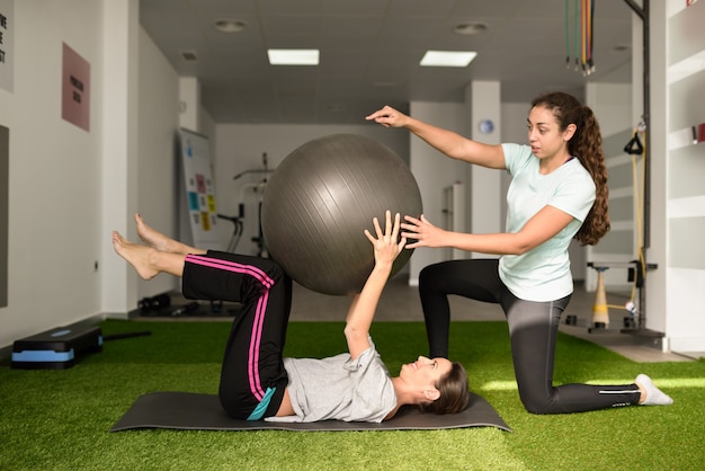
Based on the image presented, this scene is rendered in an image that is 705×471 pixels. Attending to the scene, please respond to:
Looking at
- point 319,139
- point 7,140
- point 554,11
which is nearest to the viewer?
point 319,139

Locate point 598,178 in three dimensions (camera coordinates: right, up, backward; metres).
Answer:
(0.89, 0.21, -2.26)

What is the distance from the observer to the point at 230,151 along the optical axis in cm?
1082

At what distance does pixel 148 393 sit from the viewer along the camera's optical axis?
243cm

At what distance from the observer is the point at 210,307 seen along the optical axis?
587 cm

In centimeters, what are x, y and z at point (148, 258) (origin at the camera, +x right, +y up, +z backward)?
(-68, -8, -207)

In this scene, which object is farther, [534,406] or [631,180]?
[631,180]

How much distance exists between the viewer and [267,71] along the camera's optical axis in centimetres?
740

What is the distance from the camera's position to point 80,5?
4.46 meters

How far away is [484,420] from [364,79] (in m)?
6.26

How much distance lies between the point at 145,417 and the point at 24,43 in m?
2.54

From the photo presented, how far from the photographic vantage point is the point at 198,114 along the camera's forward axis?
7.90m

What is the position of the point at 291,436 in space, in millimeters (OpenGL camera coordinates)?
(-193, -631, -1960)

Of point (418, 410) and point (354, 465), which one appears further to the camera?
point (418, 410)

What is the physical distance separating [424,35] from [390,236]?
15.5ft

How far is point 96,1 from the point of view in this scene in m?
4.80

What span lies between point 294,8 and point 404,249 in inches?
158

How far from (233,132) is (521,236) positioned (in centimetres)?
932

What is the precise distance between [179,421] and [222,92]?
7048mm

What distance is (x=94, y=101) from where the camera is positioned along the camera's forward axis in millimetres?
4773

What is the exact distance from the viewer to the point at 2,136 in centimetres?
331

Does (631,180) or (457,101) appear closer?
(631,180)

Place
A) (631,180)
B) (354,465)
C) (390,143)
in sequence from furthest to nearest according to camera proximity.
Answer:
(390,143) → (631,180) → (354,465)
